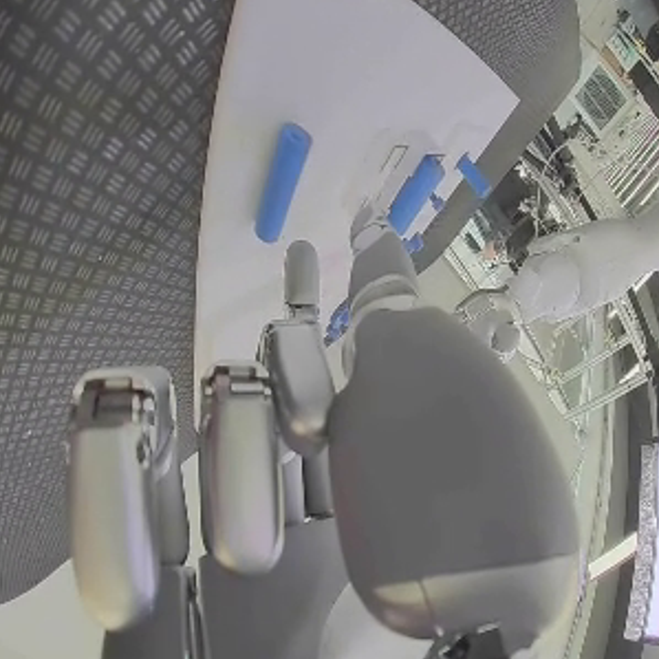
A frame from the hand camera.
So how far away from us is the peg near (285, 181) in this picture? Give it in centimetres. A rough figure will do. It's roughly 13 cm from the lens.
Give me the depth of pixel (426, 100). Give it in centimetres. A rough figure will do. Roughly 17 cm.
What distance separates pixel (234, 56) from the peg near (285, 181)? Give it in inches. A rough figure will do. It's about 2 in.
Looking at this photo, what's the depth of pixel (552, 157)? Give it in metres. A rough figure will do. About 0.60 m from the camera.
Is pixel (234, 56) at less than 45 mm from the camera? No
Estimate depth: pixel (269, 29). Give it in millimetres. 84 mm.
